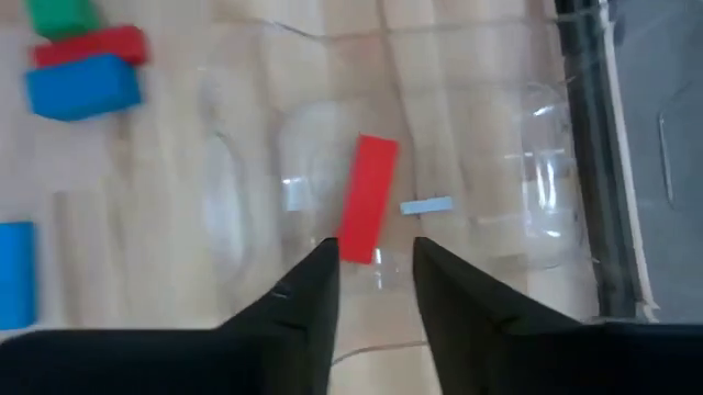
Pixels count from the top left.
> What is the true 3D distance from the spot at (266, 226) to the spot at (382, 209) (centimeters)? Reply in plain English.
Around 8.8 centimeters.
> Is the distance from the camera to the spot at (382, 209) smaller than the distance from the camera to the spot at (112, 354)?
No.
> For the log: distance between the spot at (26, 78) and the spot at (28, 266) (centimeters)? Reply in plain English.
Just about 13.1 centimeters.
